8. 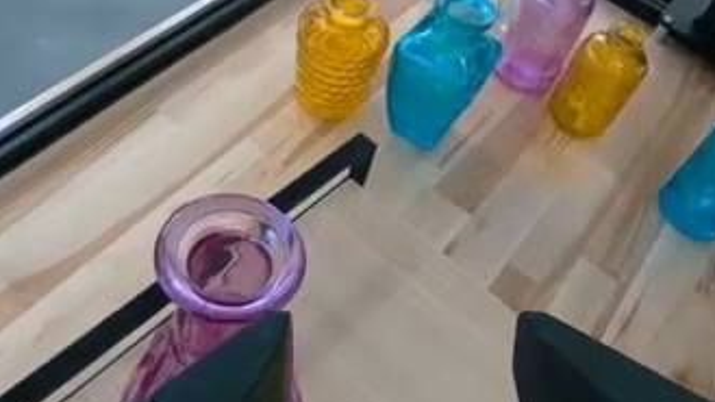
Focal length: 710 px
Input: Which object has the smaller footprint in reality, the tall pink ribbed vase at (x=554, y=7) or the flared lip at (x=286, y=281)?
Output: the flared lip
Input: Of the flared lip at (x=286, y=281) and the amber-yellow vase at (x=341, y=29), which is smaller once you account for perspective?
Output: the flared lip
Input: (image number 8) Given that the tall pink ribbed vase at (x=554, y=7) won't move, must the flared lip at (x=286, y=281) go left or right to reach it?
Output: right
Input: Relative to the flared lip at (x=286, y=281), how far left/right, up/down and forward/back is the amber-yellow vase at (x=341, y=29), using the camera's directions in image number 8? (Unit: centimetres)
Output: right: 0.9 centimetres, up: 15.9 centimetres, forward: 36.7 centimetres
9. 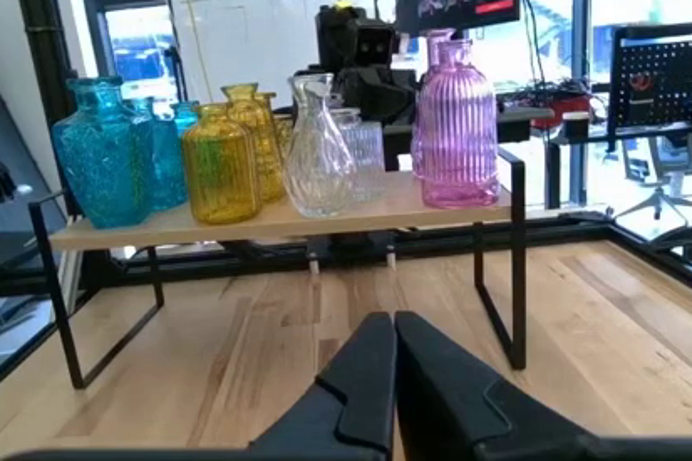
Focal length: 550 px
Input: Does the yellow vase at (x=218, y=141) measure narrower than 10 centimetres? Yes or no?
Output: yes
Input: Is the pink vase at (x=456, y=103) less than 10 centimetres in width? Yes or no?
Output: yes
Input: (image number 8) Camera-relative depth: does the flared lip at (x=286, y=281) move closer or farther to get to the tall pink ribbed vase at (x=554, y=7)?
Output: farther
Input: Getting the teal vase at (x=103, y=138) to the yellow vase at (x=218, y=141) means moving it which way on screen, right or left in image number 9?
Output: right
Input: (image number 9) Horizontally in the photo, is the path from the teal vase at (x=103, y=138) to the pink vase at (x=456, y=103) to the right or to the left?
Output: right
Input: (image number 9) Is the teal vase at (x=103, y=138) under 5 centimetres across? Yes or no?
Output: no
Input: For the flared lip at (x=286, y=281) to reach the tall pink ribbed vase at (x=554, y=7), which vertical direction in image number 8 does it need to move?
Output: up
